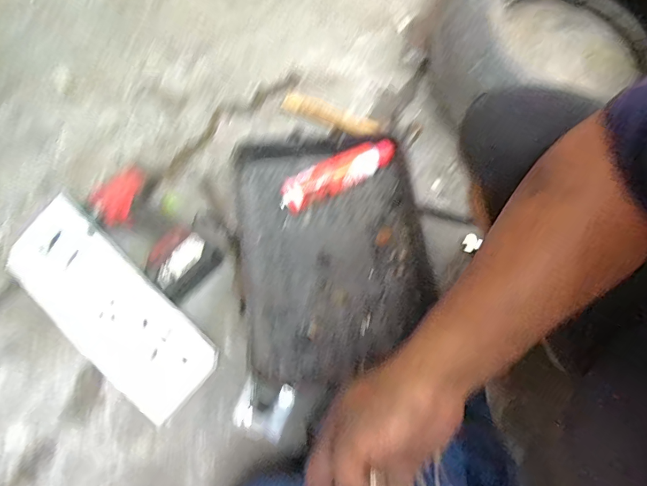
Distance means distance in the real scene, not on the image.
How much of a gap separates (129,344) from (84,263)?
158mm

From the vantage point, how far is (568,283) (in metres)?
0.314

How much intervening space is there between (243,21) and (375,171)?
487mm

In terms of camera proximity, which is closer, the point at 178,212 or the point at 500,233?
the point at 500,233

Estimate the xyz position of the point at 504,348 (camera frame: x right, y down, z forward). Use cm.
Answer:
(13.6, 7.9, 31.8)

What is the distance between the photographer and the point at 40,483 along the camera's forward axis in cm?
63.9

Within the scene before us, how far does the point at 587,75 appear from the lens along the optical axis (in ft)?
2.902

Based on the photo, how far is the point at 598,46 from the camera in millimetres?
880

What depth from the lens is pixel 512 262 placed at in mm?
326

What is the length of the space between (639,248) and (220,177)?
656 mm

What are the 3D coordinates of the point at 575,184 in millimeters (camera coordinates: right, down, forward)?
(185, -42, 309)

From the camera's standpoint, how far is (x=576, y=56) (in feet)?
2.911

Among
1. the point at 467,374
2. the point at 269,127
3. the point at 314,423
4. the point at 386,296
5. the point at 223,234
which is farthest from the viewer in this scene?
the point at 269,127

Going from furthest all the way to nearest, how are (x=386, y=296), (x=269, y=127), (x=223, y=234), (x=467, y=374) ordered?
(x=269, y=127), (x=223, y=234), (x=386, y=296), (x=467, y=374)

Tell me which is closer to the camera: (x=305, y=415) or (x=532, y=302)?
(x=532, y=302)

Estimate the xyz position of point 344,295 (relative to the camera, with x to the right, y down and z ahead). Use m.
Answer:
(0.034, 0.084, 0.676)

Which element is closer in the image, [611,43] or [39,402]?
[39,402]

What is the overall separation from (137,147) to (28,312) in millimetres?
353

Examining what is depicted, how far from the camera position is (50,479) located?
2.114ft

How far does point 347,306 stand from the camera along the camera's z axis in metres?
0.668

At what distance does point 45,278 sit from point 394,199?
1.967ft

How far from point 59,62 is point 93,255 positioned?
439mm

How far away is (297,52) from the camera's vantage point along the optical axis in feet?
2.872
